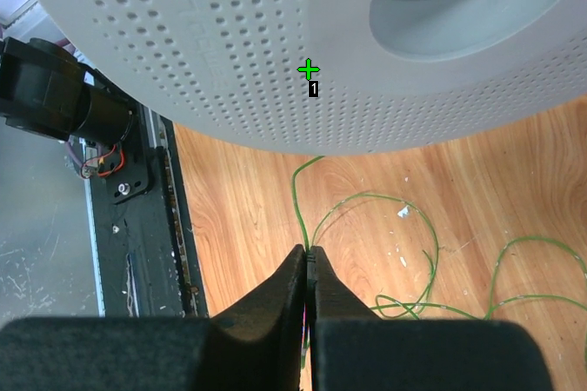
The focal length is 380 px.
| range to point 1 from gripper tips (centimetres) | 7.1 |
